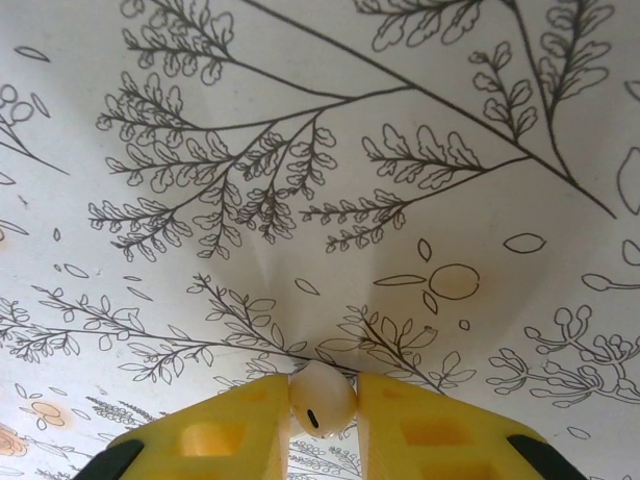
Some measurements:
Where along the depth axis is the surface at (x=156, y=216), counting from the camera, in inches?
~2.9 inches
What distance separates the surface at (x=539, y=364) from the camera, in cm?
~8.5 centimetres
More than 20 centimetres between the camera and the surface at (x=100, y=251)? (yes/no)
no
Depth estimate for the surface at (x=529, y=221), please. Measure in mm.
~65 millimetres
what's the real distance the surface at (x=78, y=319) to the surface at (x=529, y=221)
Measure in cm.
~9.9 centimetres
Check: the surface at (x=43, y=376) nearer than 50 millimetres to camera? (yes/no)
no
